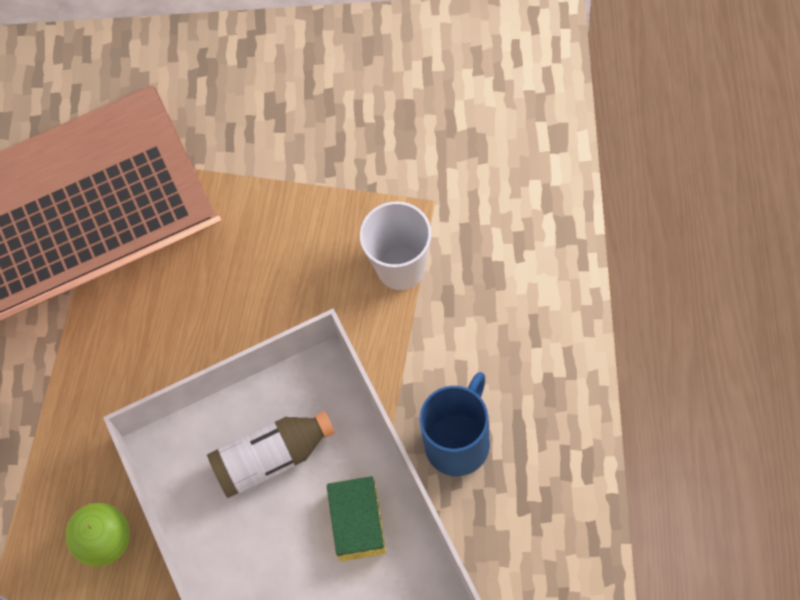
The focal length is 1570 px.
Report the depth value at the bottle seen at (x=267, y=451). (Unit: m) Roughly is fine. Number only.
1.8

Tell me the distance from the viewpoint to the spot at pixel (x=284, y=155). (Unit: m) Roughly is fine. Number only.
2.1

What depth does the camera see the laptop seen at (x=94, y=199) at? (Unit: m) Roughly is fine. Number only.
2.0

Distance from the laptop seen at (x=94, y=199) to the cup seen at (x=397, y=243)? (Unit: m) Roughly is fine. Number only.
0.4

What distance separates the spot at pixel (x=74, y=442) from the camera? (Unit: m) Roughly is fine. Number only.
1.9

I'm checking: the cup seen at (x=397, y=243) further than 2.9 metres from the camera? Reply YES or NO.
NO

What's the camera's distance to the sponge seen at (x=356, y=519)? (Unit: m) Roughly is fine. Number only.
1.8

